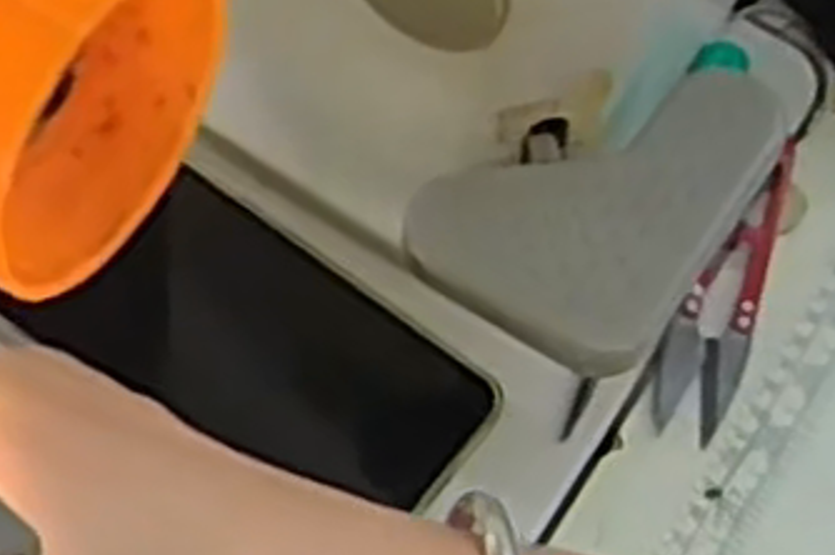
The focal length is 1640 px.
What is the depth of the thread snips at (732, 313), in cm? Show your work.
Edges: (794, 140), (657, 432)
Physical size ≈ 10.3 cm
Size in the image = √((794 − 657)² + (432 − 140)²) = 323 px
Depth = focal length × physical size / size in the image = 1640 × 10.3 / 323 = 52.3 cm
